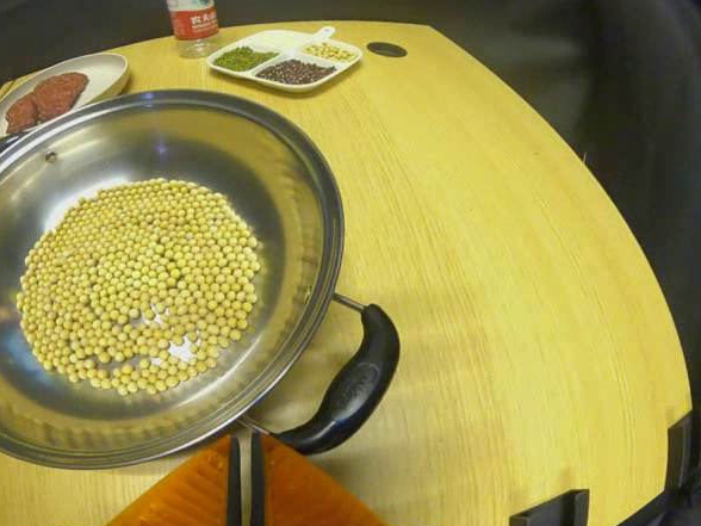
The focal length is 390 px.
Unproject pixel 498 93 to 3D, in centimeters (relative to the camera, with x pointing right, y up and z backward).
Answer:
(20.6, 23.9, -42.2)

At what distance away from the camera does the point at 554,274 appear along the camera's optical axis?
269 millimetres

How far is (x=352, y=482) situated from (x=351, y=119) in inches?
13.21

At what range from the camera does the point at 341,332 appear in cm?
22.5

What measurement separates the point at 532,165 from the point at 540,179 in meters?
0.021

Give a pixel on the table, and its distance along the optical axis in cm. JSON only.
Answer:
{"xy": [522, 240], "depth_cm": 28.4}

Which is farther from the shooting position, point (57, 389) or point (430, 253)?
point (430, 253)

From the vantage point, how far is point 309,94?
37.3 cm

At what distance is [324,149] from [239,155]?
0.344 feet

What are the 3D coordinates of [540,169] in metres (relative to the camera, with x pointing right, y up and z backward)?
(0.196, 0.103, -0.340)

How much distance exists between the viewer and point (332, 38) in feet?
1.560

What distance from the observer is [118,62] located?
0.377 metres

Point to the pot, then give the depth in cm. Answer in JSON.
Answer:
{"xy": [129, 276], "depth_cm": 20.8}

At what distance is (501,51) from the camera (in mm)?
584

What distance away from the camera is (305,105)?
36.0 centimetres

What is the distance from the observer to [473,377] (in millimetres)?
218

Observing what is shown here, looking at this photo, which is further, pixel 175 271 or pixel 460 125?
pixel 460 125

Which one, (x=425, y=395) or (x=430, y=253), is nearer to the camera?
(x=425, y=395)

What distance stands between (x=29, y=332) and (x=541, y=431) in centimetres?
33.6
